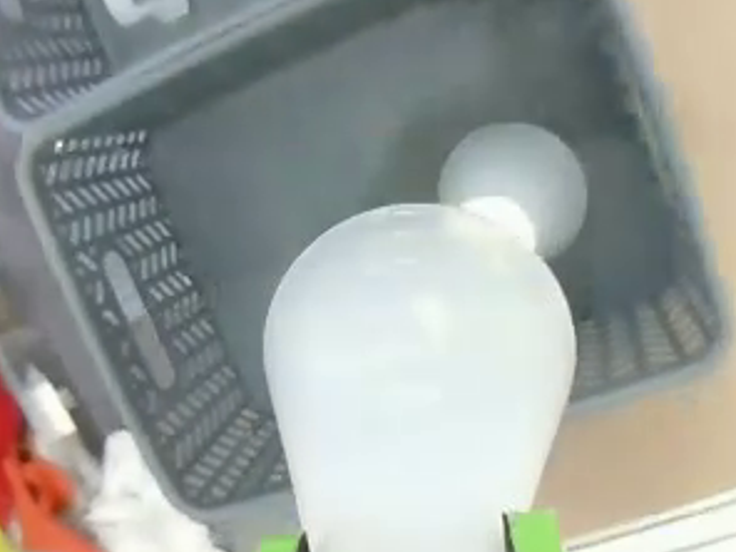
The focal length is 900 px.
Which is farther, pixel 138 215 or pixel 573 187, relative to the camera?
pixel 138 215

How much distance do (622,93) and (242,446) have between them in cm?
30.4

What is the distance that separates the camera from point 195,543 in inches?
62.77

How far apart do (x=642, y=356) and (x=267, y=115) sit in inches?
10.33

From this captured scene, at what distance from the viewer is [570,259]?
516 mm

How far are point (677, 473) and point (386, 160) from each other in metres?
0.265

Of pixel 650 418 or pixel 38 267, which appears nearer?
pixel 650 418

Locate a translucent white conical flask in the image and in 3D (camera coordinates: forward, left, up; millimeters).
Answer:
[416, 391], at (174, -9, -22)

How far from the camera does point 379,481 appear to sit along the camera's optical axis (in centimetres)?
15.5

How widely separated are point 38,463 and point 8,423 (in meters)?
0.090

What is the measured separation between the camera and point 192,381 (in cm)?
52.7

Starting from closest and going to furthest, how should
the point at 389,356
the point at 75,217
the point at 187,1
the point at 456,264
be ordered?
the point at 389,356 → the point at 456,264 → the point at 75,217 → the point at 187,1

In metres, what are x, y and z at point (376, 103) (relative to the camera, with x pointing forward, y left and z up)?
(0.521, -0.006, 0.101)

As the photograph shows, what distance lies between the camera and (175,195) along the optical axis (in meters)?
0.561

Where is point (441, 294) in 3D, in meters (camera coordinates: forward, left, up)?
(0.196, -0.016, -0.004)

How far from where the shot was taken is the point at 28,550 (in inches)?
61.05

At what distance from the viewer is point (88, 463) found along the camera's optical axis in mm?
1616

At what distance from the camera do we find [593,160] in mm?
501
